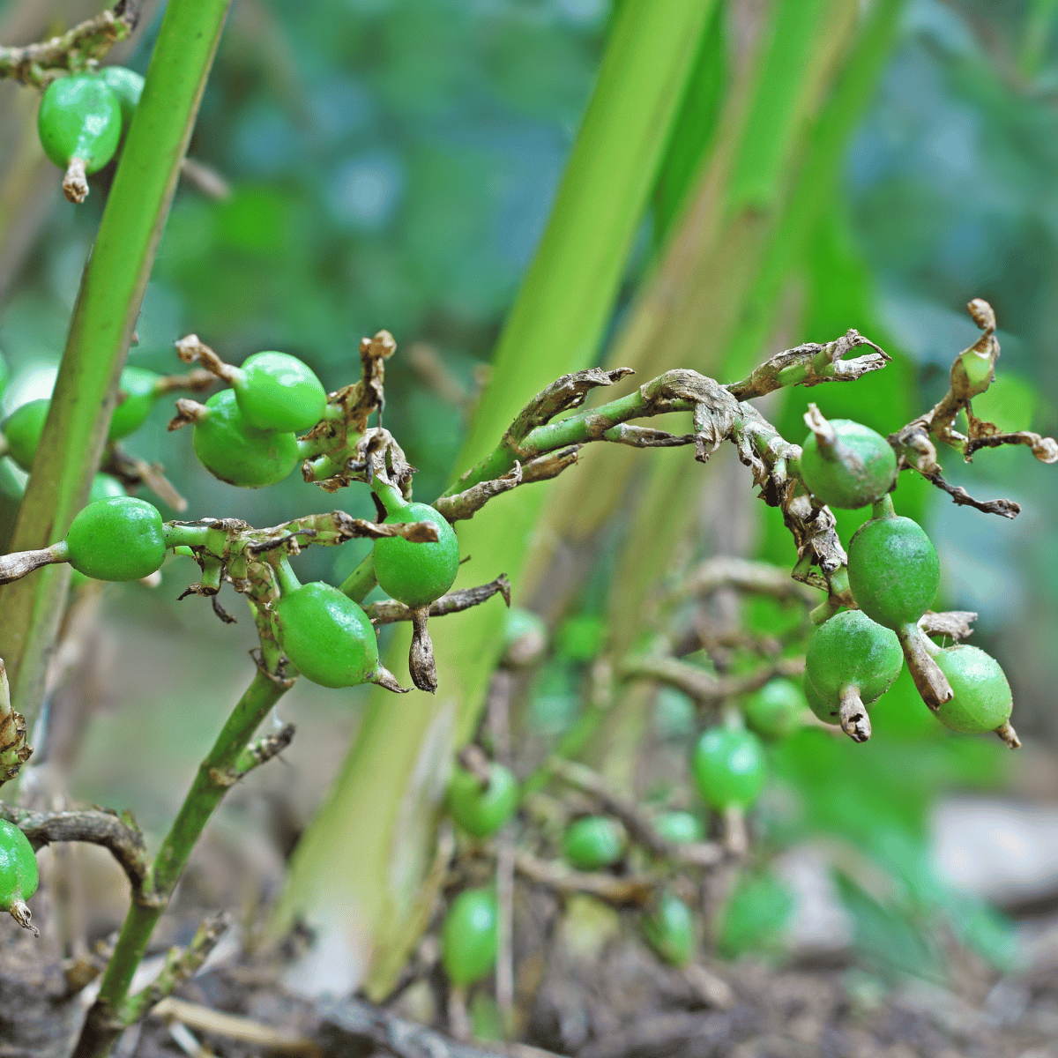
Between the unripe green fruit at (893, 570) and the fruit stalk at (175, 858), the greater distance from the camera belongs to the fruit stalk.
